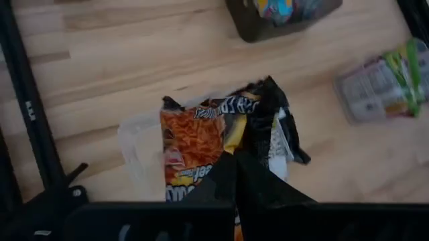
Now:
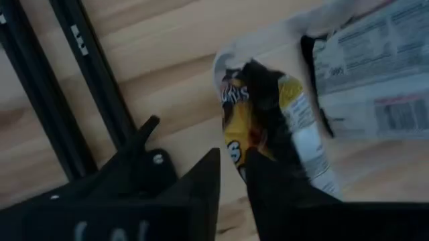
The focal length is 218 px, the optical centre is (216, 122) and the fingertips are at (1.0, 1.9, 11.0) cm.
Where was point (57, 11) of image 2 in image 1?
[17, 89]
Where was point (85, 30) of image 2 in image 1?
[36, 104]
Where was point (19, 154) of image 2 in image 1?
out of view
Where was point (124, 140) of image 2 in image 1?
[52, 180]
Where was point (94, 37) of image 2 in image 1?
[42, 108]
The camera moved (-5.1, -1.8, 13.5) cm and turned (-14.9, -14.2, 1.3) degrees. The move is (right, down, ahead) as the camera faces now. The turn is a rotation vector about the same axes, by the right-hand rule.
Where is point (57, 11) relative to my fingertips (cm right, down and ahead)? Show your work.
Match in image 1: (17, 89)
Lens distortion: small
Corrected for the turn = (17, 89) rotated by (14.9, 14.2, -1.3) degrees = (89, 42)
Parallax in x = 89 - 57 = 32 px
Pixels from centre = 89 - 216 = -127 px
Depth = (focal length · move right - pixels from centre · move ahead) / parallax = (218 · (-5.1) - (-127) · 13.5) / 32 = (-1111.8 - (-1714.5)) / 32 = 602.7 / 32 = 18.8 cm
Right of the camera ≈ -13.9 cm
Down from the camera ≈ -9.8 cm
Offset = (right, down, depth) - fingertips = (-13.9, -9.8, 18.8) - (1.0, 1.9, 11.0) = (-14.9, -11.7, 7.8) cm
Between the fingers? no
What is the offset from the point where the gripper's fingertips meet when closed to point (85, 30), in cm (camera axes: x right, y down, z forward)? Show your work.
Match in image 1: (36, 104)
Lens distortion: small
Corrected for the turn = (36, 104) rotated by (14.9, 14.2, -1.3) degrees = (106, 55)
Parallax in y = 55 - 30 = 25 px
Pixels from centre = 55 - 122 = -67 px
Depth = (focal length · move down - pixels from centre · move ahead) / parallax = (218 · (-1.8) - (-67) · 13.5) / 25 = (-392.4 - (-904.5)) / 25 = 512.1 / 25 = 20.5 cm
Right of the camera ≈ -12.5 cm
Down from the camera ≈ -8.8 cm
Offset = (right, down, depth) - fingertips = (-12.5, -8.8, 20.5) - (1.0, 1.9, 11.0) = (-13.5, -10.7, 9.5) cm
Between the fingers? no
